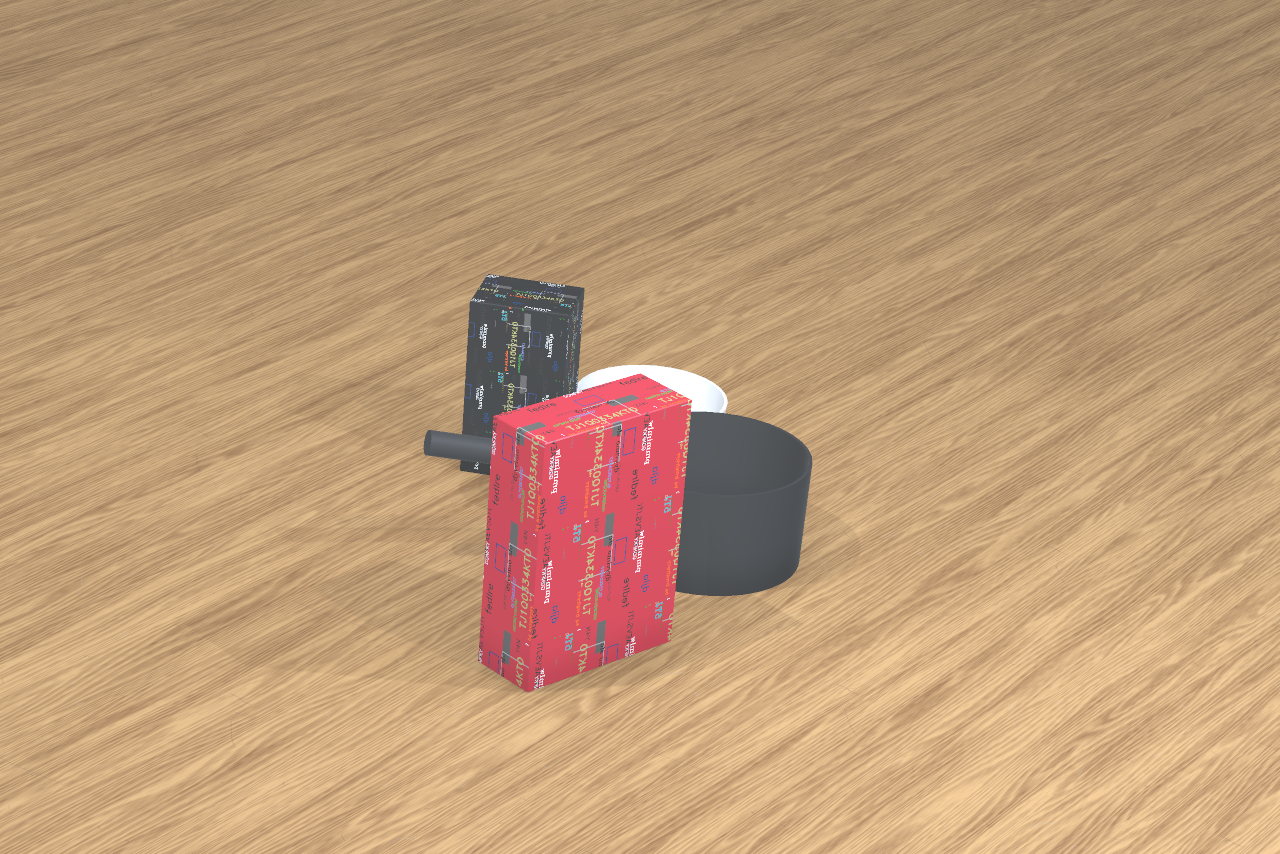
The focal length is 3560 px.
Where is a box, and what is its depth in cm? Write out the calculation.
Location: (583, 530)
Edges: (575, 674), (594, 387)
Span in pixels = √((594 - 575)² + (674 - 387)²) = 288 px
True span ≈ 23.3 cm
Depth = focal length × true span / span in pixels = 3560 × 23.3 / 288 = 288.0 cm
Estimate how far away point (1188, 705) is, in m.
2.894
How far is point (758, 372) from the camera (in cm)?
344.5
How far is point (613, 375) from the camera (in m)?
3.303
